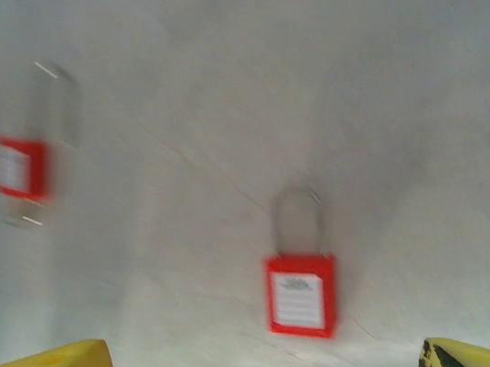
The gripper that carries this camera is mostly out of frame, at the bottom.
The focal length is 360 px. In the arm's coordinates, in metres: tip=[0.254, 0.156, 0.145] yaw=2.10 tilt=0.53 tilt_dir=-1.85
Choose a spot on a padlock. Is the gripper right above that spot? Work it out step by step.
Padlock: at (300, 278)
Where the gripper would land: (345, 264)
Gap right in the picture ≈ -0.022 m
Gap up in the picture ≈ -0.006 m
Picture right, in the arm's axes = (cos(yaw), sin(yaw)) = (cos(2.10), sin(2.10)) = (-0.505, 0.863)
Picture up, in the arm's axes = (-sin(yaw), cos(yaw)) = (-0.863, -0.505)
Move = gap right × picture right + gap up × picture up = -0.022 × (-0.505, 0.863) + (-0.006) × (-0.863, -0.505) = (0.016, -0.016) m
Goal = tip + move = (0.254, 0.156) + (0.016, -0.016) = (0.270, 0.140) m
Distance to move = √(0.016² + (-0.016)²) = 0.023 m
Lined up (within 0.02 m)? 0.023 ≥ 0.02, so no
